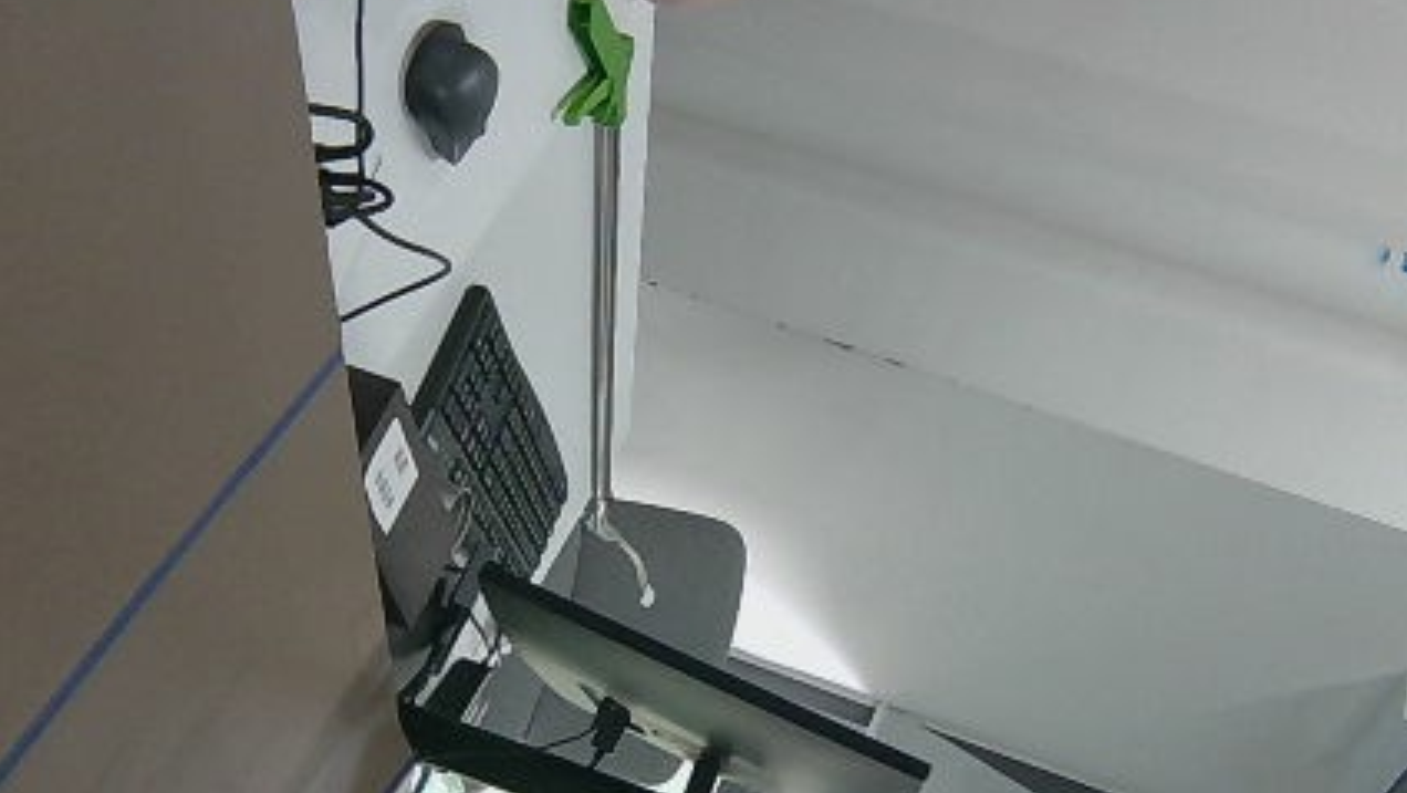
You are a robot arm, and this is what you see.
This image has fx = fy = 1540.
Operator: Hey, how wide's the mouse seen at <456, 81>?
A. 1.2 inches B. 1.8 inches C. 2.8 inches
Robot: C
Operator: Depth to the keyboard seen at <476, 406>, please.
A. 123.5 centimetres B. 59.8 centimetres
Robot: A
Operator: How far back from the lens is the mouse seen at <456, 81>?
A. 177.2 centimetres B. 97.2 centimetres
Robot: B
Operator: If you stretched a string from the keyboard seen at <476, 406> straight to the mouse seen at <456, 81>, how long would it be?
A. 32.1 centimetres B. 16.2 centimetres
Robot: A
